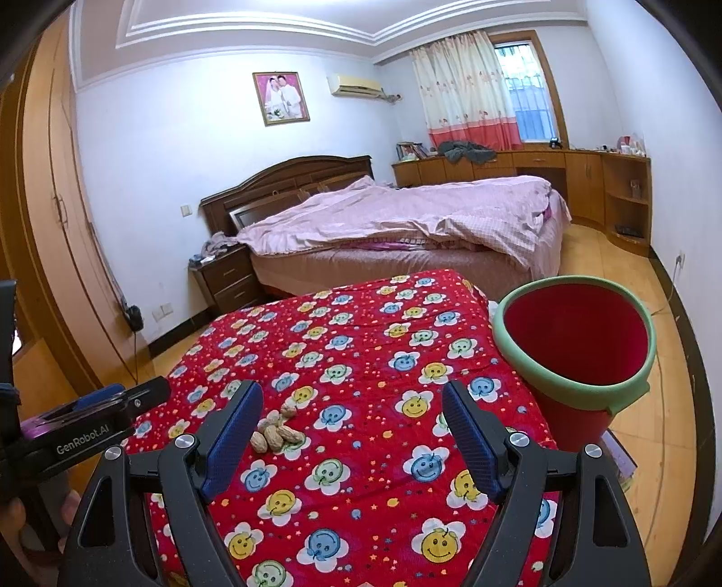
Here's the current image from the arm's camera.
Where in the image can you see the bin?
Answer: (573, 334)
